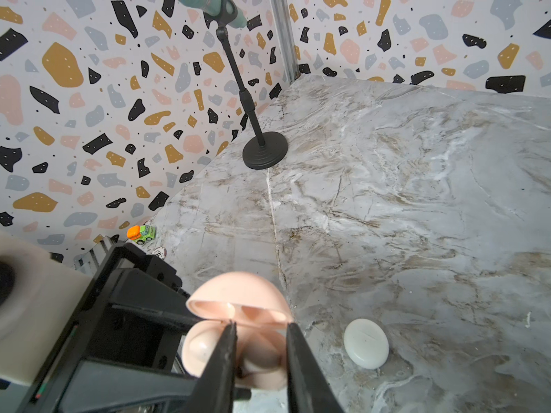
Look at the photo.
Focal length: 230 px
Taking the earbud @ (259, 352) as reference, the closed white round case @ (367, 343) appears on the right side in the photo.
Camera depth of the earbud @ (259, 352) relative to the closed white round case @ (367, 343): closer.
